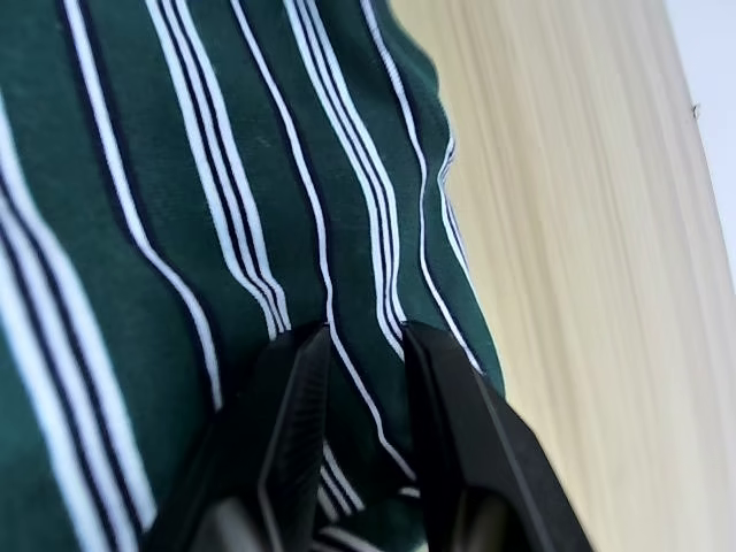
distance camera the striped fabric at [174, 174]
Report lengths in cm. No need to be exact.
8 centimeters.
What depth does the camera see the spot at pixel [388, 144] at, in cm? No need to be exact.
12 centimeters.
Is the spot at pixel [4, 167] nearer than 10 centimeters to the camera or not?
Yes.
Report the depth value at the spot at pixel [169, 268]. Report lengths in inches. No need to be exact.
3 inches.
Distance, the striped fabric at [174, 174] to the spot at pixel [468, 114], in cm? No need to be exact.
14 centimeters.
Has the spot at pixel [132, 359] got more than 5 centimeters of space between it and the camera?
Yes.
